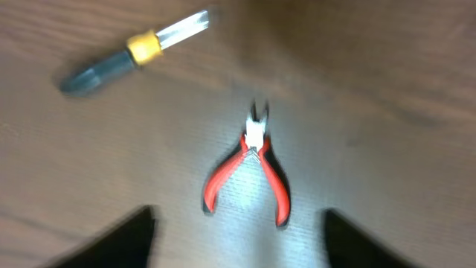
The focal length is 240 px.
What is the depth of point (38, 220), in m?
0.267
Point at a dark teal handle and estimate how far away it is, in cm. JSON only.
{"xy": [82, 84], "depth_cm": 19.7}
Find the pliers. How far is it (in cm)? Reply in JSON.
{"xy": [253, 146], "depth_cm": 19.8}
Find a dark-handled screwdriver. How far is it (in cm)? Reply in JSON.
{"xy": [147, 44], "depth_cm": 18.6}
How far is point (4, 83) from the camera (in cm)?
22.5
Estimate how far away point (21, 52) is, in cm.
21.3
